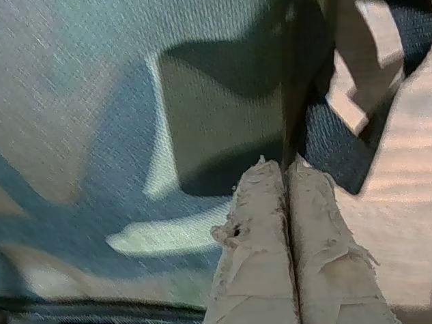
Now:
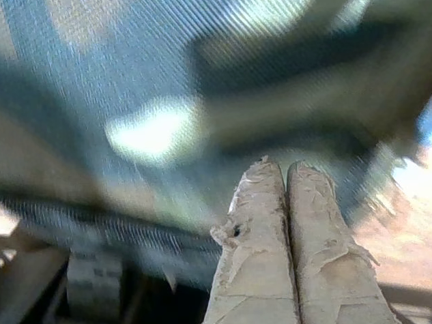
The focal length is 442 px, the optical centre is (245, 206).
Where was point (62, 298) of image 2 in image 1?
out of view
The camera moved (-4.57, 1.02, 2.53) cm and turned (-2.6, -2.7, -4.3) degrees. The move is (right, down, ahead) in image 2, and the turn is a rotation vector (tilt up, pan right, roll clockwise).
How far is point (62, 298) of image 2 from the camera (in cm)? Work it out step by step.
Same point in image 1: out of view, so can't triangulate
Depth by eye: about 40.2 cm
